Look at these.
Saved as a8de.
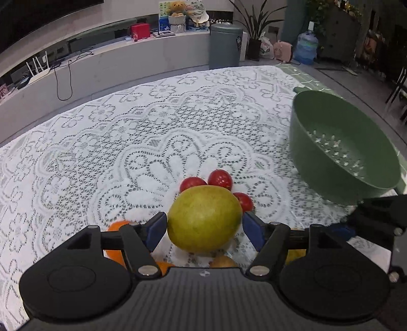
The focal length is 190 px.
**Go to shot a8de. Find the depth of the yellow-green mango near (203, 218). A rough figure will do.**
Approx. 15 centimetres.

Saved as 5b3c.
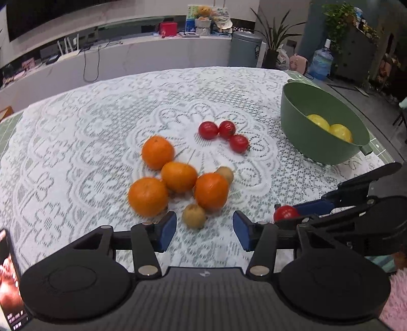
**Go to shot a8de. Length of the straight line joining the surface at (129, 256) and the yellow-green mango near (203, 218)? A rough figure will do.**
Approx. 8 centimetres.

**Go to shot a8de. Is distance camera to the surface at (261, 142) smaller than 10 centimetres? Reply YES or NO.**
NO.

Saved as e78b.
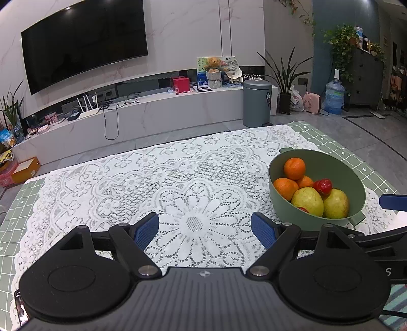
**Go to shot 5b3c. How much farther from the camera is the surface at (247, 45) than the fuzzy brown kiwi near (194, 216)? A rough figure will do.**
Approx. 105 centimetres.

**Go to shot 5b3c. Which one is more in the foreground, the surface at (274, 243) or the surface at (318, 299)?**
The surface at (318, 299).

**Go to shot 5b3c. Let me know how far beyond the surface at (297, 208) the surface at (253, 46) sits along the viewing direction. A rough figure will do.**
Approx. 106 centimetres.

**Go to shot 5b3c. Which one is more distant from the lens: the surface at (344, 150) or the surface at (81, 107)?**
The surface at (81, 107).

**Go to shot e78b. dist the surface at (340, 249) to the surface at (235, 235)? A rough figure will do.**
Approx. 27 centimetres.

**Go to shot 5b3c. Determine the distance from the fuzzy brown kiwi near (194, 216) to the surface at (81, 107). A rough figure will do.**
Approx. 38 centimetres.

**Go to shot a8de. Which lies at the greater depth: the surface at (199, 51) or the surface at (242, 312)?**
The surface at (199, 51).

